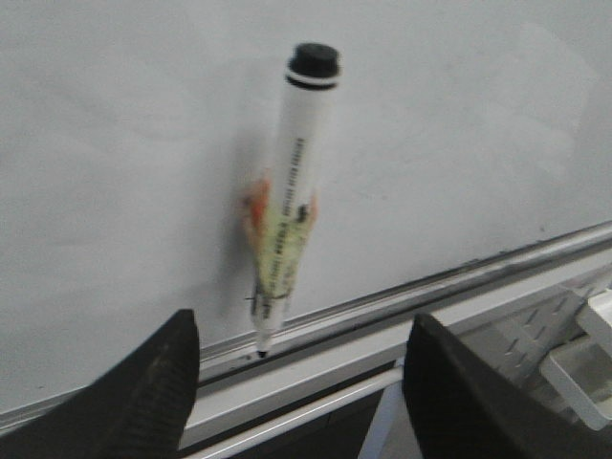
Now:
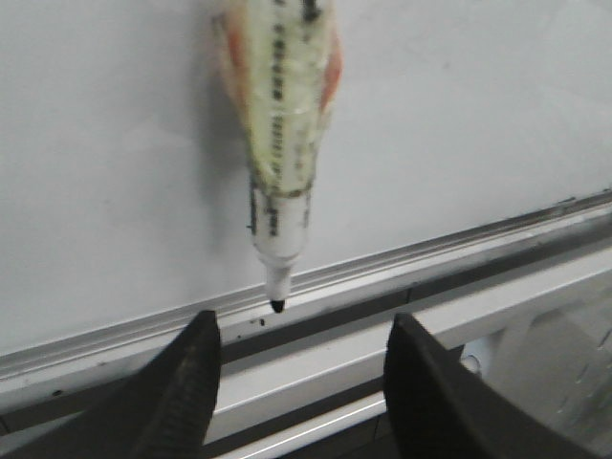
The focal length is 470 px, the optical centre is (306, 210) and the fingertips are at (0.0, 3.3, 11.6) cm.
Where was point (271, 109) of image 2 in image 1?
[273, 257]
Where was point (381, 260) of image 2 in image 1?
[334, 311]
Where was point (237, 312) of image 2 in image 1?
[231, 351]
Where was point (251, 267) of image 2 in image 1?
[246, 322]
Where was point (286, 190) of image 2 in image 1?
[276, 295]
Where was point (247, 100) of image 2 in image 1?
[260, 250]
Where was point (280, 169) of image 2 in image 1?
[274, 285]
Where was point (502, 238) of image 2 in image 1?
[421, 290]
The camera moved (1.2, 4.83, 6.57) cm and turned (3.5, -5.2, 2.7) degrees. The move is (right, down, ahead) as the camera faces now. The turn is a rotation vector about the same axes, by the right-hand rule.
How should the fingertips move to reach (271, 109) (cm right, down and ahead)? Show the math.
In image 1: (273, 257)
Lens distortion: small
With the camera's turn undone = (273, 257) rotated by (-3.5, 5.2, -2.7) degrees = (319, 287)
Shift in y = 287 - 109 = 178 px
Pixels from centre = 287 - 210 = 77 px
Depth = (focal length × move down - pixels from centre × move ahead) / shift = (470 × 4.83 - 77 × 6.57) / 178 = (2270.1 - 505.89) / 178 = 1764.21 / 178 = 9.9 cm
Right of the camera = (x - centre x) × depth / focal length = (271 - 306) × 9.9 / 470 = -0.7 cm
Down from the camera = (y - centre y) × depth / focal length = (109 - 210) × 9.9 / 470 = -2.1 cm
From the fingertips = (right, down, depth) - fingertips = (-0.7, -2.1, 9.9) - (0.0, 3.3, 11.6) = (-0.7, -5.4, -1.7) cm
Would closing now pinch that exact spot? no
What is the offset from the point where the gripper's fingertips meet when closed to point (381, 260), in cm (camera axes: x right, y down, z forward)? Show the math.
In image 1: (334, 311)
Lens distortion: small
With the camera's turn undone = (334, 311) rotated by (-3.5, 5.2, -2.7) degrees = (383, 340)
Shift in y = 340 - 260 = 80 px
Pixels from centre = 340 - 210 = 130 px
Depth = (focal length × move down - pixels from centre × move ahead) / shift = (470 × 4.83 - 130 × 6.57) / 80 = (2270.1 - 854.1) / 80 = 1416 / 80 = 17.7 cm
Right of the camera = (x - centre x) × depth / focal length = (381 - 306) × 17.7 / 470 = 2.8 cm
Down from the camera = (y - centre y) × depth / focal length = (260 - 210) × 17.7 / 470 = 1.9 cm
From the fingertips = (right, down, depth) - fingertips = (2.8, 1.9, 17.7) - (0.0, 3.3, 11.6) = (2.8, -1.4, 6.1) cm
Would closing now pinch that exact spot? no
